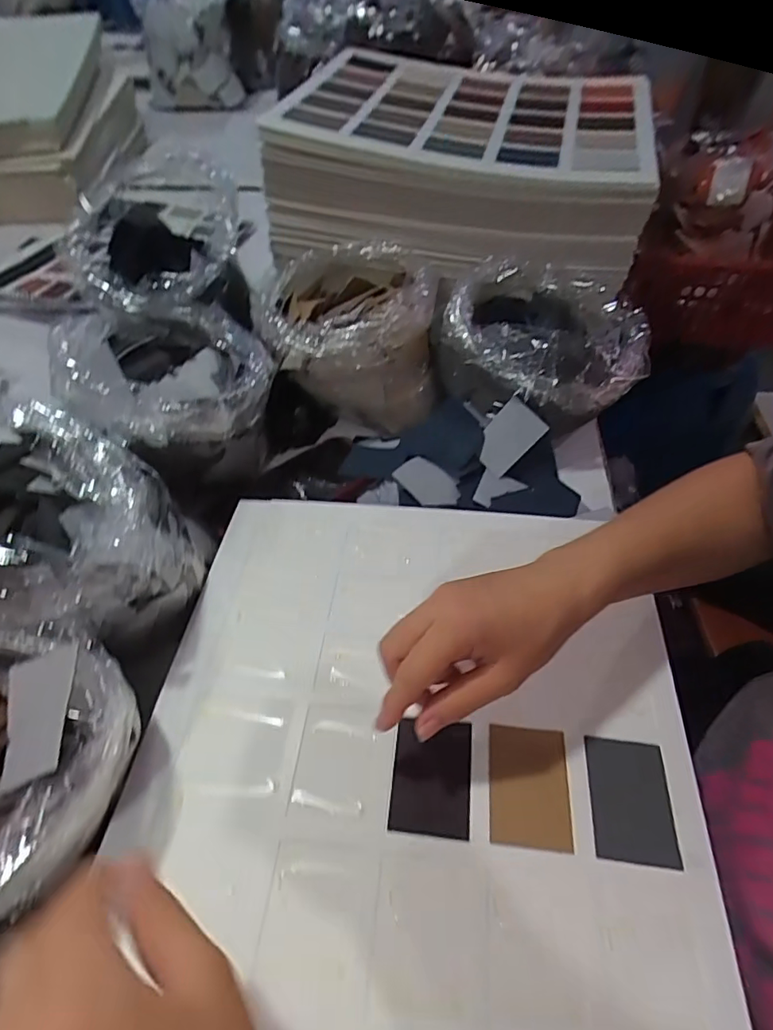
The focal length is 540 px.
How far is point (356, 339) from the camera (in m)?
0.567
